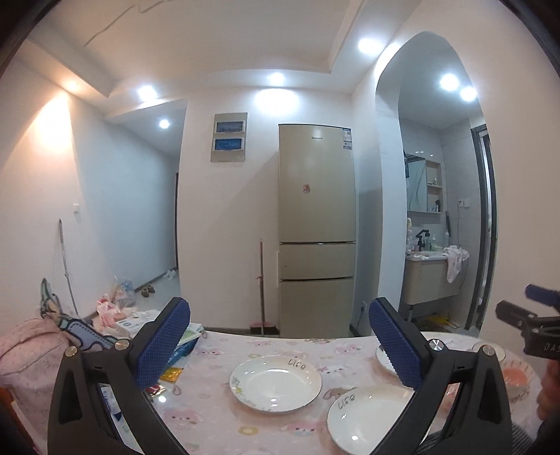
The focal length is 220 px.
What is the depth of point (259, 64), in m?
1.46
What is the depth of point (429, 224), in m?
1.94
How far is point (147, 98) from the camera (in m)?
1.65
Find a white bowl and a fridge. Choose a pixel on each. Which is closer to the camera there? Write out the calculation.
White bowl: at (277, 384), depth ≈ 41.5 cm
Fridge: at (315, 169), depth ≈ 136.0 cm
Comparison: 41.5 < 136.0
Closer: white bowl
